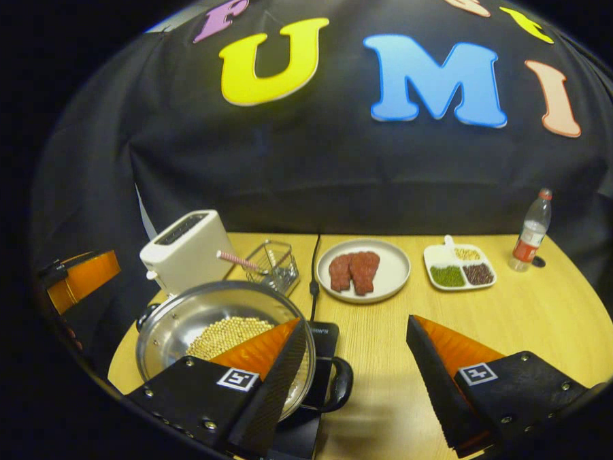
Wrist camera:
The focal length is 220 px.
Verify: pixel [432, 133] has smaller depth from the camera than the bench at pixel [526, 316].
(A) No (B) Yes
(A) No
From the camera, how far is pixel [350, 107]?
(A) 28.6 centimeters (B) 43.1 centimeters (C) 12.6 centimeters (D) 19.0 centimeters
(B) 43.1 centimeters
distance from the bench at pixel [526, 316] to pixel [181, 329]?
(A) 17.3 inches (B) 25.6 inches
(B) 25.6 inches
